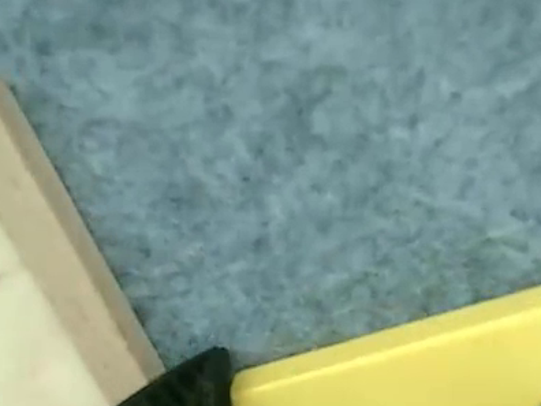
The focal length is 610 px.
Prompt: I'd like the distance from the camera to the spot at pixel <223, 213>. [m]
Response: 0.109

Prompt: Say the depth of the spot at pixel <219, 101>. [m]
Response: 0.104

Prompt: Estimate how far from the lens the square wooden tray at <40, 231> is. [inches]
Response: 4.1

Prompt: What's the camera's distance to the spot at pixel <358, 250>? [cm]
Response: 10.9

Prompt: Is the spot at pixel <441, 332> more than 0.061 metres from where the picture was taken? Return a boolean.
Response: true

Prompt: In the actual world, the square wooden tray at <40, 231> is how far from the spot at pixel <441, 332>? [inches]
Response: 2.7

